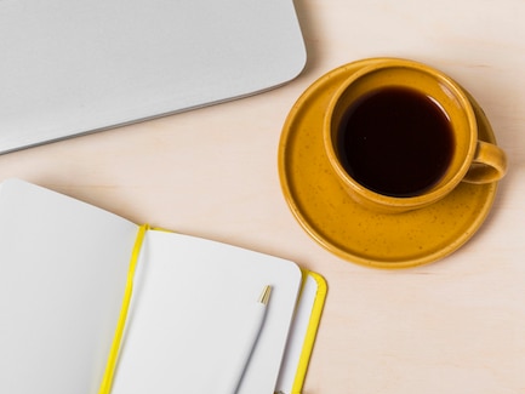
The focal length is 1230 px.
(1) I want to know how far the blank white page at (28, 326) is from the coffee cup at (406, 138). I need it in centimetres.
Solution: 22.3 centimeters
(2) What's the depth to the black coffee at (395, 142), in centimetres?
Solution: 65.6 centimeters
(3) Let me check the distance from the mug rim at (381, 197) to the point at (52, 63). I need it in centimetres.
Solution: 19.0 centimeters
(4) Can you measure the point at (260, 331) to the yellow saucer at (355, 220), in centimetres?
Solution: 8.0 centimeters
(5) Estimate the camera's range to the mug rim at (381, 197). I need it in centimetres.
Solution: 62.8 centimeters
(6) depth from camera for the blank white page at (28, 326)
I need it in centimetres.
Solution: 64.4 centimeters
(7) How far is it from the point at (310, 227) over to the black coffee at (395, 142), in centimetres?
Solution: 6.4 centimeters
